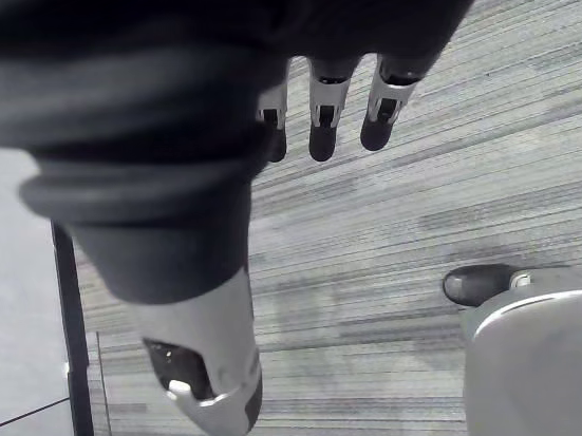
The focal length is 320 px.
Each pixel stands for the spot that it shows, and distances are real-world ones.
Input: Distance, point <458, 36> to point <335, 299>? Round it.
Output: 22 inches
Input: I want to know how far point <239, 368> is from the camera. Round it.
Output: 3 inches
Input: Point <163, 411> is how far from the camera? Round it.
Output: 31 inches
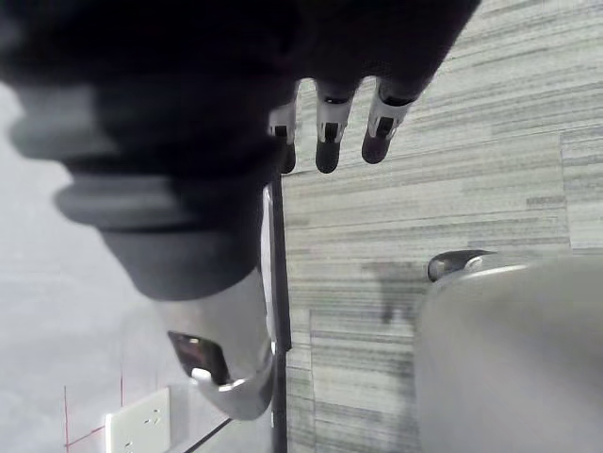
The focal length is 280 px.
Input: Distance, point <76, 410> to point <277, 168>? Round it.
Output: 16 inches
Input: I want to know how far point <277, 168> is from the camera. Round it.
Output: 3 inches
Input: Point <296, 377> is how far from the camera? Round it.
Output: 28 inches
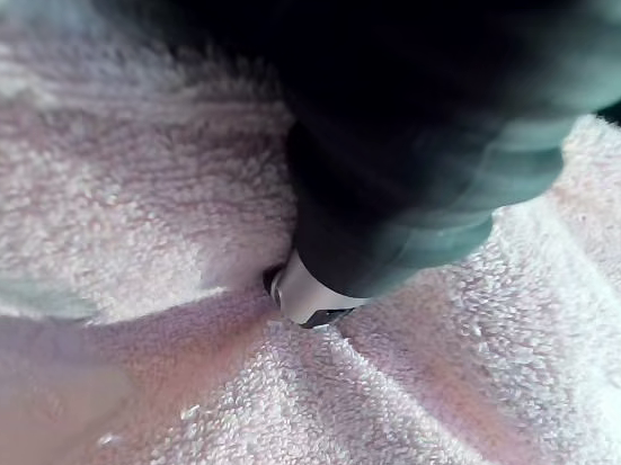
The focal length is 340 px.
Input: Distance, point <386, 227> to point <225, 395>? Round it.
Output: 3 inches
Input: I want to know how far point <194, 83> is from the camera. Round it.
Output: 3 inches
Input: Point <97, 62> is how far from the camera? Round it.
Output: 3 inches
